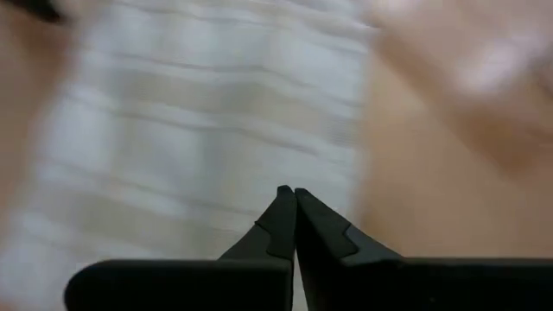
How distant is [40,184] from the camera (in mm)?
197

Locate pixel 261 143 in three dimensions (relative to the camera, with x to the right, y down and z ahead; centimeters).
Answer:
(-1.0, -0.9, 19.7)

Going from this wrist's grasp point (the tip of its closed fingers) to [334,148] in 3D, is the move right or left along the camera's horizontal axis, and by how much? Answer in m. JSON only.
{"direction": "right", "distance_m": 0.030}

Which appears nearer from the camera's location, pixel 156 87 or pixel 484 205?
pixel 484 205

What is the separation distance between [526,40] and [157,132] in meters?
0.287

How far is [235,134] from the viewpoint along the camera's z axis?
0.201m

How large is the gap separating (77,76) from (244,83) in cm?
13.9

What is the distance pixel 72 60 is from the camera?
232 millimetres

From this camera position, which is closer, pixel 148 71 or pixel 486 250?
pixel 486 250

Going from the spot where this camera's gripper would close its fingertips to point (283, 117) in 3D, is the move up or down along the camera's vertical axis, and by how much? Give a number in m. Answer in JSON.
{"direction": "up", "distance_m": 0.046}

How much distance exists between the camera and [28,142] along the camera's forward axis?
0.684 feet

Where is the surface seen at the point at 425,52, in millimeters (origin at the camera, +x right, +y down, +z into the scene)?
(116, -80, 214)

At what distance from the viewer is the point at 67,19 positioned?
0.811ft

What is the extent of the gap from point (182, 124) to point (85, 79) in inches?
3.78

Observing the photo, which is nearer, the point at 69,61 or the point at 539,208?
the point at 539,208

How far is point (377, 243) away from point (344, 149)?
13.0cm

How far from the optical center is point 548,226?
167 millimetres

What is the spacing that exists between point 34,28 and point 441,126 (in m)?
0.346

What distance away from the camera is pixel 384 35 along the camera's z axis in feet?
0.726

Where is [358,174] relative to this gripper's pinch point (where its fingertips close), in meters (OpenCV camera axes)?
(0.044, -0.007, 0.076)

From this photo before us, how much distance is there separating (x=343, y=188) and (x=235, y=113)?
3.68 inches

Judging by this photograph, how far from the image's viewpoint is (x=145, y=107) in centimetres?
21.3

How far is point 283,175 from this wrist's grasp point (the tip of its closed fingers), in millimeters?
79

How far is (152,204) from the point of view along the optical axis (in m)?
0.187

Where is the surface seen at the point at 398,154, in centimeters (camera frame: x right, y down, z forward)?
(8.3, -0.2, 18.8)
